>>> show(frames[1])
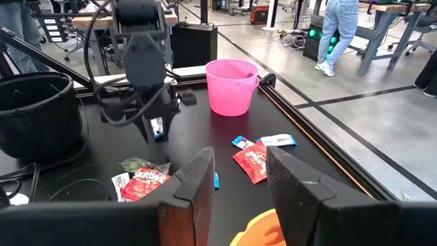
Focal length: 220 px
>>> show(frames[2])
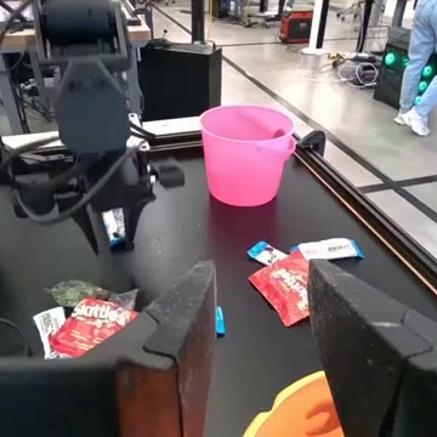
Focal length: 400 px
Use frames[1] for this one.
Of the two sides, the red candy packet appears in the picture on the left.
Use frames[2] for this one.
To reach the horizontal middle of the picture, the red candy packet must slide right.
